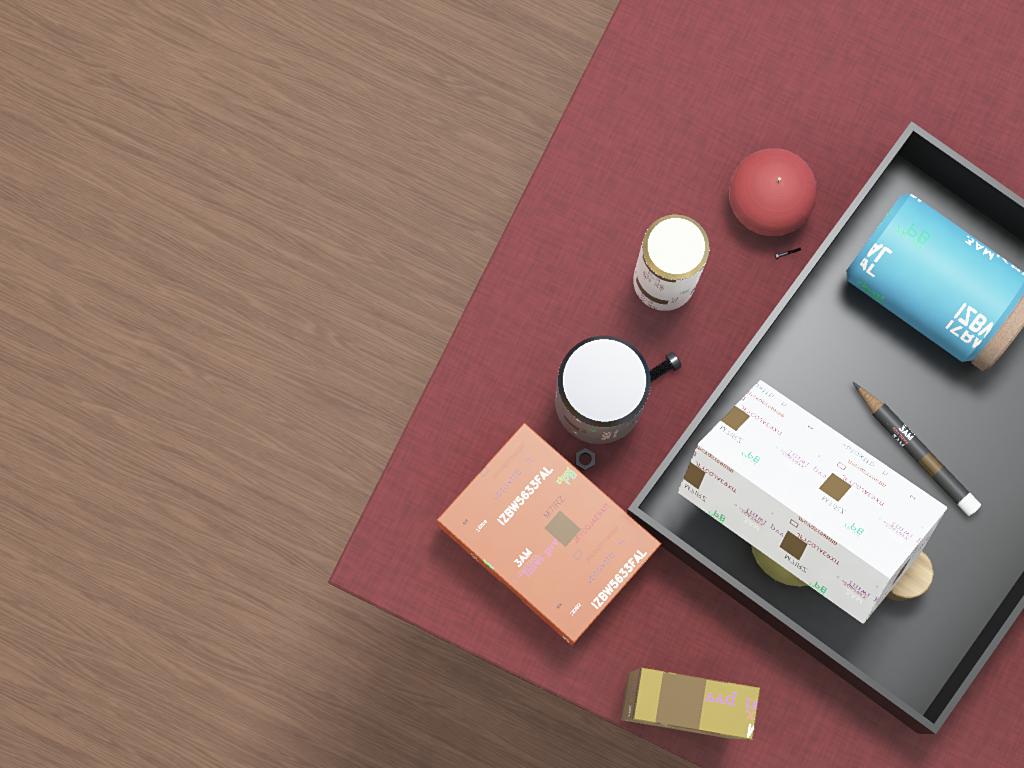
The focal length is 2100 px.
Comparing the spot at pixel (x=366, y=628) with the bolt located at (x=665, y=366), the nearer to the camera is the bolt located at (x=665, y=366).
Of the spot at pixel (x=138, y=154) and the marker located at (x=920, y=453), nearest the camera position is the marker located at (x=920, y=453).
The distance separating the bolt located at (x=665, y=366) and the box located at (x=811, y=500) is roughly 0.22 m.
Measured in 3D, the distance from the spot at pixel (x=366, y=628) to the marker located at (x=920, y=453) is 0.91 m.
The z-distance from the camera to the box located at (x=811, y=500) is 1.60 m.
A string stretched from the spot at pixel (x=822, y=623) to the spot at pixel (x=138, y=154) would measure 1.18 m.
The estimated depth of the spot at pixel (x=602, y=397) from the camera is 1.66 m.
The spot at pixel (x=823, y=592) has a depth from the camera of 1.62 m.
